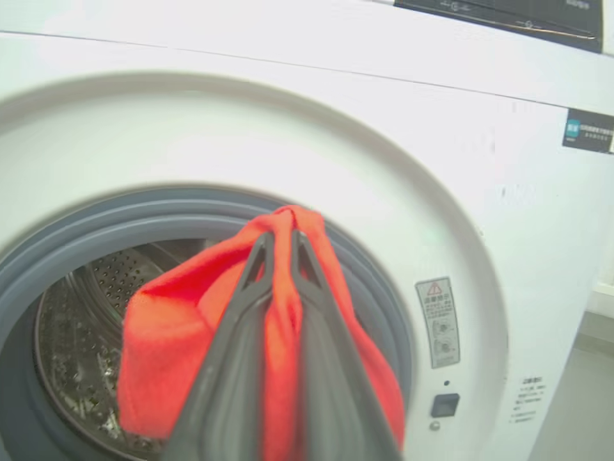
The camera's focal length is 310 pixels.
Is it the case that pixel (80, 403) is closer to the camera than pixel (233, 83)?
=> No
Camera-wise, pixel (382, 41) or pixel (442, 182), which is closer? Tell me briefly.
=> Pixel (382, 41) is closer to the camera.
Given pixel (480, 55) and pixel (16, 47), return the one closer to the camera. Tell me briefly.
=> Pixel (16, 47) is closer.
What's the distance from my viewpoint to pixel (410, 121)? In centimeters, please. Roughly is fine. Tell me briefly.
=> I'd estimate 19cm.
